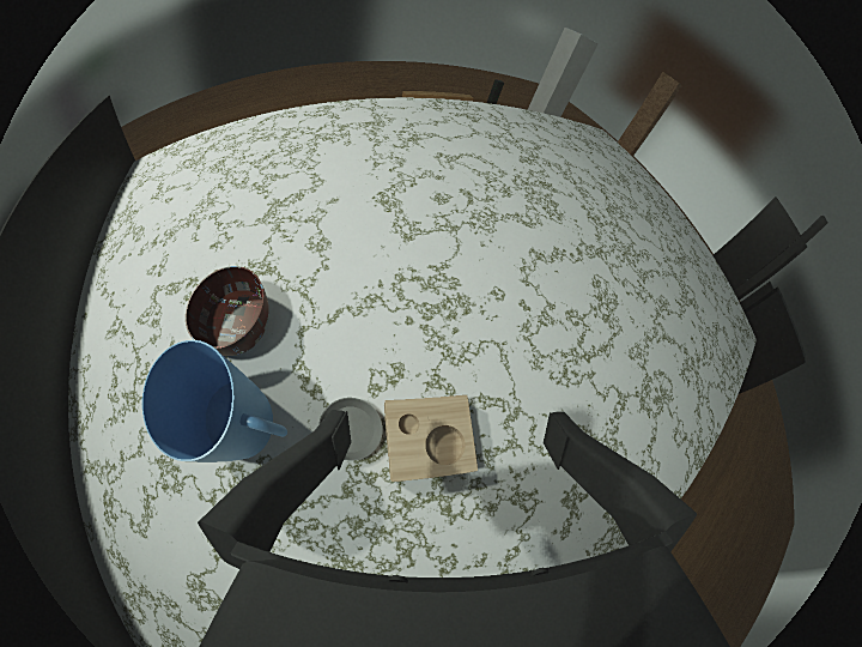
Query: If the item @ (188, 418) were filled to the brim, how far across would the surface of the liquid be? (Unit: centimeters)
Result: 9.5 centimetres
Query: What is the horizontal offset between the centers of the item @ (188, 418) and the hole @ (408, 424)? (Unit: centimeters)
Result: 19.0 centimetres
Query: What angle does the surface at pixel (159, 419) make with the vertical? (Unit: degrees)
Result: 1 degree
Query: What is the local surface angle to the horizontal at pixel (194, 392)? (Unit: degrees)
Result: 87 degrees
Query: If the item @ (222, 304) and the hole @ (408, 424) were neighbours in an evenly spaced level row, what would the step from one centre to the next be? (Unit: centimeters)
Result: 24.2 centimetres
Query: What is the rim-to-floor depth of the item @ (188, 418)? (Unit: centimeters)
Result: 10.8 centimetres
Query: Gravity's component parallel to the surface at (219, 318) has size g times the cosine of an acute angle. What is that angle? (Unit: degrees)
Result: 90 degrees
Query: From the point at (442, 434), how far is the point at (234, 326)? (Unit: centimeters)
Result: 27.5 centimetres
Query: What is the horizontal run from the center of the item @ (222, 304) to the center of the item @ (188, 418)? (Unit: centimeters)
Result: 12.0 centimetres
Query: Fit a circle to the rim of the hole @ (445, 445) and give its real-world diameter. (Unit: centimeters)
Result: 4.1 centimetres
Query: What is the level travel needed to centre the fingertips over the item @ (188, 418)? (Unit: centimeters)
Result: 19.5 centimetres
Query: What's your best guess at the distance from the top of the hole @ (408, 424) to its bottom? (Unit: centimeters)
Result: 1.2 centimetres
